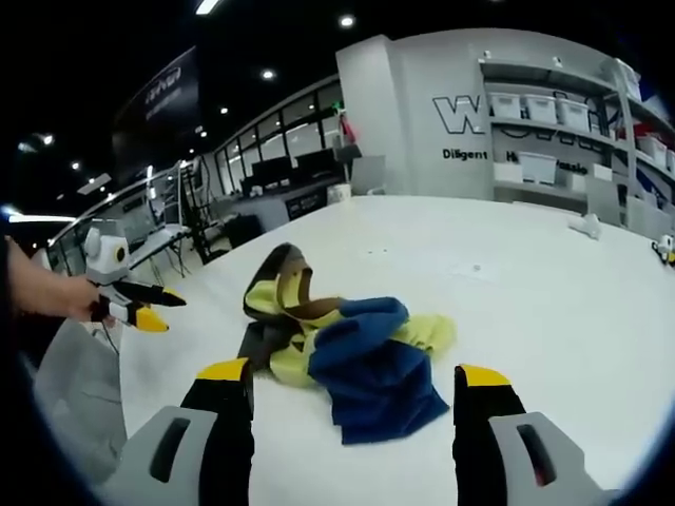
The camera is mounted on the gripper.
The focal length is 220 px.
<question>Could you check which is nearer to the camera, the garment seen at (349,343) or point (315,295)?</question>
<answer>garment seen at (349,343)</answer>
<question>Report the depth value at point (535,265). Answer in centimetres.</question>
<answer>33</answer>
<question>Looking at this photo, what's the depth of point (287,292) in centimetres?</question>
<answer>26</answer>
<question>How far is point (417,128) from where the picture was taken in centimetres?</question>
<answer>217</answer>
